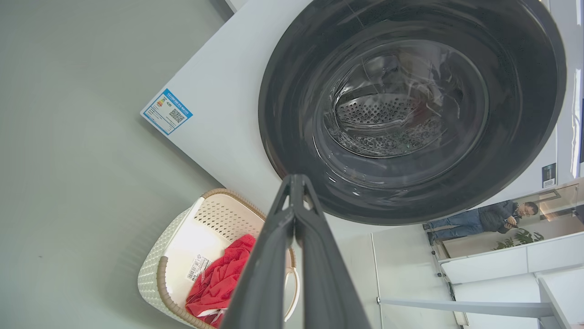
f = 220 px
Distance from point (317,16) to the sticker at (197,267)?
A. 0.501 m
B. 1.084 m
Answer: A
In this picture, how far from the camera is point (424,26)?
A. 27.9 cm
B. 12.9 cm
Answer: A
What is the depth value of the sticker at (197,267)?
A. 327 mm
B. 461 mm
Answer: B
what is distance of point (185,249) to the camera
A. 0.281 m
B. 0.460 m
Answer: B
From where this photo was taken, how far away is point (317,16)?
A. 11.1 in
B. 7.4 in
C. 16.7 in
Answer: A
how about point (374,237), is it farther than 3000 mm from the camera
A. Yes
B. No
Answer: B
